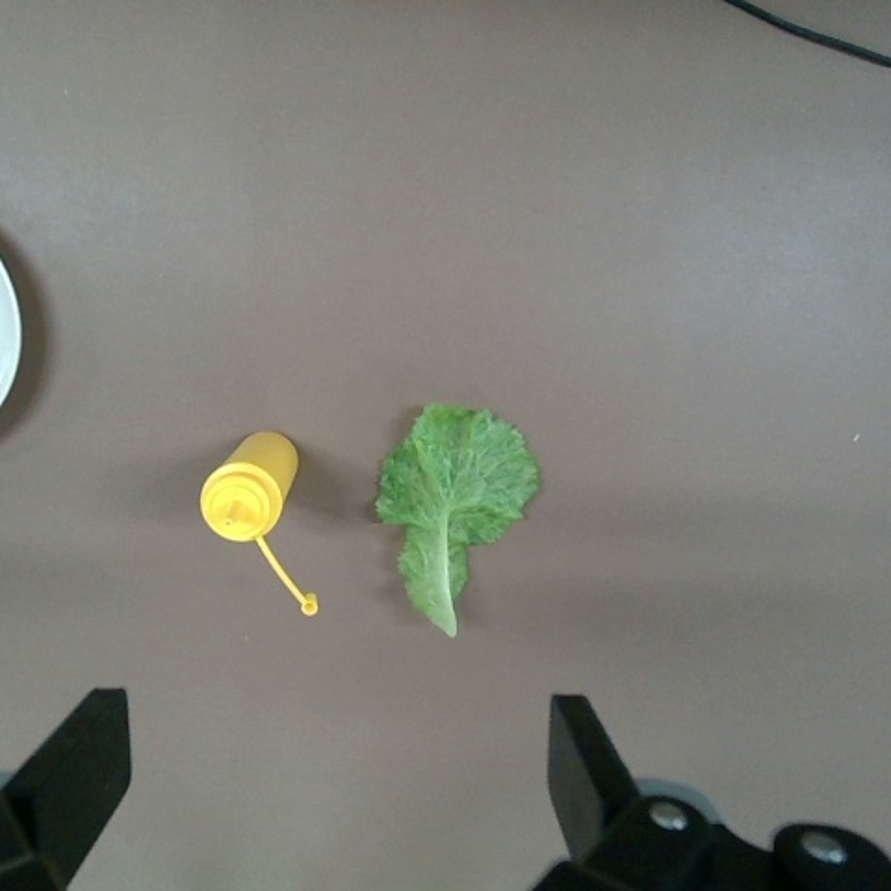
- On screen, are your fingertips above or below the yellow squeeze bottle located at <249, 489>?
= below
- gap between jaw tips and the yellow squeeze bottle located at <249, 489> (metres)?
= 0.260
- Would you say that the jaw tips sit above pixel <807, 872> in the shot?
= yes
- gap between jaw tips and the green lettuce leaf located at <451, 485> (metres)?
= 0.385
